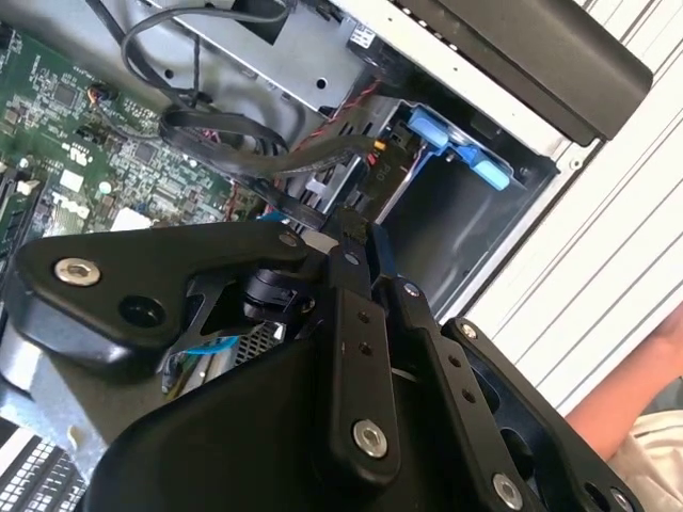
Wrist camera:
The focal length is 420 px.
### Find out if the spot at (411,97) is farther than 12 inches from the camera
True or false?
False

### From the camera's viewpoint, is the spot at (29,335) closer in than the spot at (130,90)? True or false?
True

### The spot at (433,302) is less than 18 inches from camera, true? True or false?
True

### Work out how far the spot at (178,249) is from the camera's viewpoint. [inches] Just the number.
3.4

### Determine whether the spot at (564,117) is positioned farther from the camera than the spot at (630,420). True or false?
False

